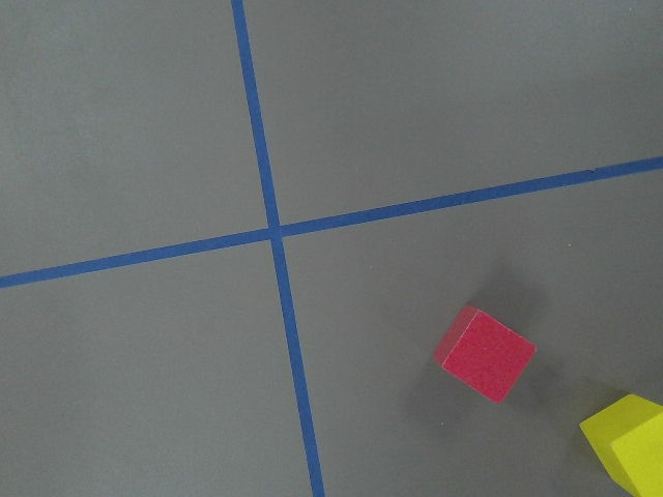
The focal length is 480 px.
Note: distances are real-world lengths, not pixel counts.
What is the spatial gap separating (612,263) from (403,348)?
184 mm

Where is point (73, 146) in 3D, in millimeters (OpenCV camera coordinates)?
(-229, -92, 425)

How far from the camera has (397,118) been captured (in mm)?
408

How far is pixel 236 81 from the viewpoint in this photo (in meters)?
0.418

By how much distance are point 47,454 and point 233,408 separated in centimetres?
16.9

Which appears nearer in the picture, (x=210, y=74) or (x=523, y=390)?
(x=523, y=390)

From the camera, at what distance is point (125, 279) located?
0.416 m

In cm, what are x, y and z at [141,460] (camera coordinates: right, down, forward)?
(-16.1, 17.8, 40.8)

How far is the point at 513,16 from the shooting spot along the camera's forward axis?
0.407m

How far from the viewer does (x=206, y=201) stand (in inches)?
16.33

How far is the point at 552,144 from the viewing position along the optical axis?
400 millimetres

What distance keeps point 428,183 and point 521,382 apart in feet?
0.592

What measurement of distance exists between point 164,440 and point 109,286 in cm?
14.0

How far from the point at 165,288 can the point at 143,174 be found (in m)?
0.101

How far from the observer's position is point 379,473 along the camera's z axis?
396 millimetres

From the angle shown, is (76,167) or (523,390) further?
(76,167)

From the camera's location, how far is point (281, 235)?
40.9 centimetres

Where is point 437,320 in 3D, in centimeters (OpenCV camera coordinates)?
(8.8, 5.8, 39.9)

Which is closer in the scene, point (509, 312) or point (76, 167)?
point (509, 312)

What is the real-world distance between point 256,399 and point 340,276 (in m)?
0.125

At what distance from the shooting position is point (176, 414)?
0.408m
